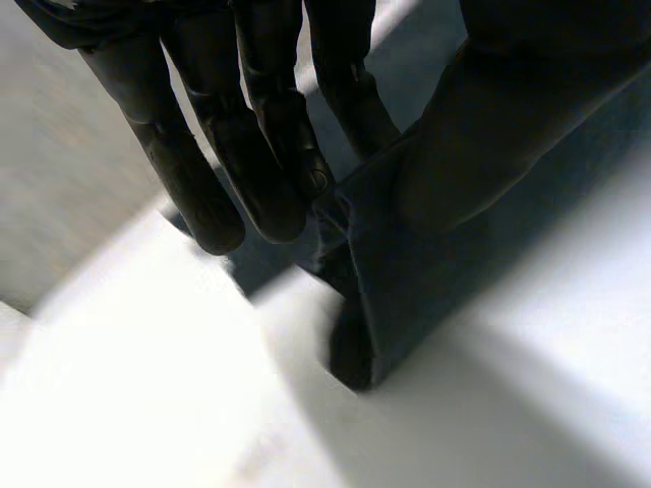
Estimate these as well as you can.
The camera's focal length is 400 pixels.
From the viewpoint of this photo, the spot at <76, 293> is 58 cm away.
From the viewpoint of this photo, the spot at <148, 368> is 35 cm away.
From the viewpoint of this photo, the spot at <82, 439> is 34 cm away.
From the viewpoint of this photo, the spot at <69, 354> is 46 cm away.
From the viewpoint of this photo, the spot at <67, 144> is 59 cm away.
From the viewpoint of this photo, the spot at <452, 435> is 19 cm away.
In camera coordinates, the spot at <199, 276> has a depth of 41 cm.
